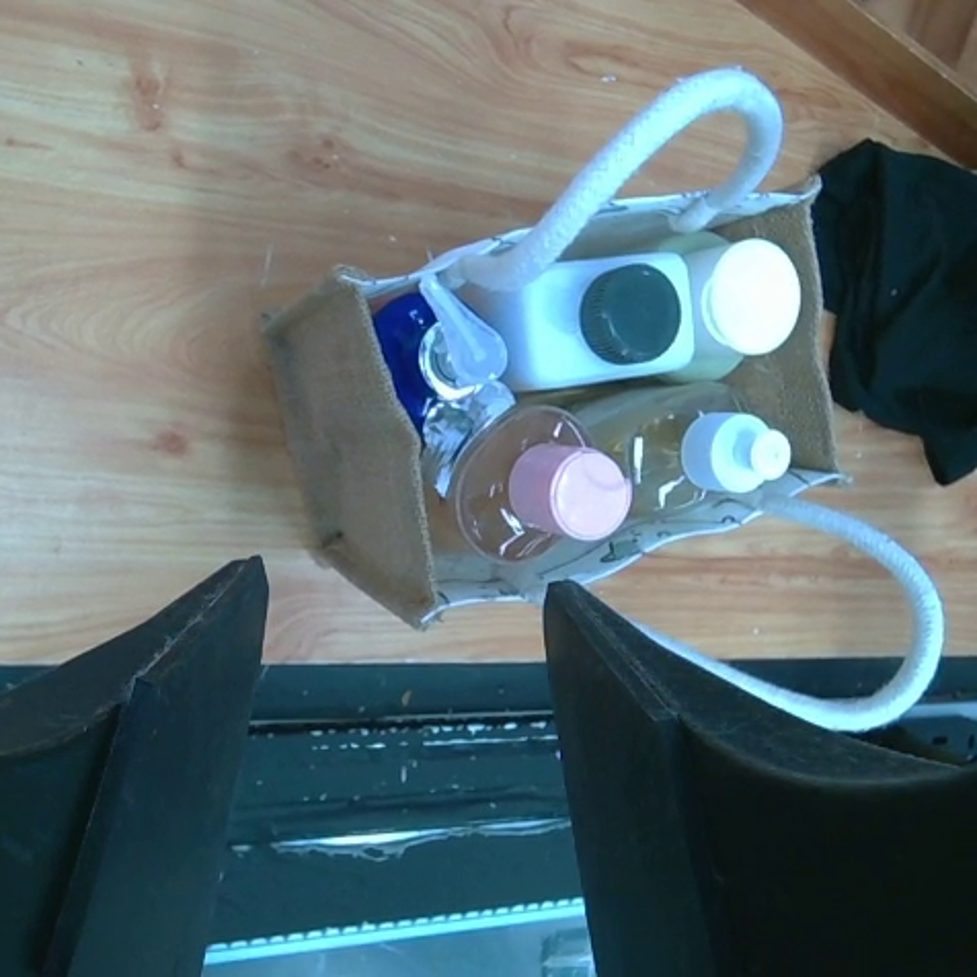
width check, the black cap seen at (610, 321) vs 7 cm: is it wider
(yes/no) No
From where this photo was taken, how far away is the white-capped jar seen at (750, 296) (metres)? 0.327 m
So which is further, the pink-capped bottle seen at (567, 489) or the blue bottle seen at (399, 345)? The blue bottle
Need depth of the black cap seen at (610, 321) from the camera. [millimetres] 281 mm
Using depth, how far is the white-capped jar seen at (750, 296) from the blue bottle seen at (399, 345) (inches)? 5.8 in
